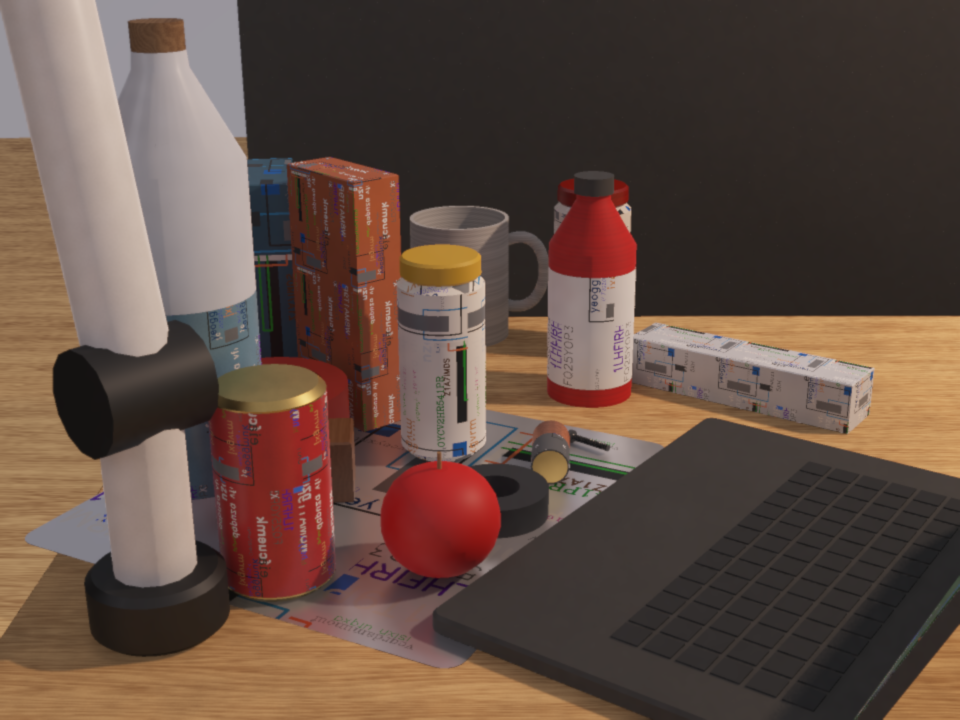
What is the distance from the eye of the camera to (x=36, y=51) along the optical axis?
603mm

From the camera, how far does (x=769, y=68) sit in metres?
1.372

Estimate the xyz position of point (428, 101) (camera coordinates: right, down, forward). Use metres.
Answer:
(-0.056, -0.281, 1.391)

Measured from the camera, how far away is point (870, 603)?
27.34 inches

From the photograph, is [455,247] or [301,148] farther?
[301,148]

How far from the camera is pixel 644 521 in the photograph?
78.8 cm

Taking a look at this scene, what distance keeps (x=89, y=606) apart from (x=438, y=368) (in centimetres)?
28.9

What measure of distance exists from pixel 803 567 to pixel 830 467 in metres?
0.142

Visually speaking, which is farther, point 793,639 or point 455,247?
point 455,247

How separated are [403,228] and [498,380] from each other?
438 mm

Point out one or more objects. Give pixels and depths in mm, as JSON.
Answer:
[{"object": "bottle", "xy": [591, 299], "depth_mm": 960}, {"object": "can", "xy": [273, 481], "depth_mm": 695}]

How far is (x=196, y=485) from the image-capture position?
0.755 m

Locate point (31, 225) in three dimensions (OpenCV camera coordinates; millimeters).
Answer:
(-1408, -422, 4022)

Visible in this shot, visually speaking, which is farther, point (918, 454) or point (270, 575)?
point (918, 454)

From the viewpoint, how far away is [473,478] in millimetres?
736

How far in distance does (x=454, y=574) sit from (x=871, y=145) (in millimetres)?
874

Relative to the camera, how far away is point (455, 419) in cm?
88.3

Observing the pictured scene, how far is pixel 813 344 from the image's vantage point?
112.4cm
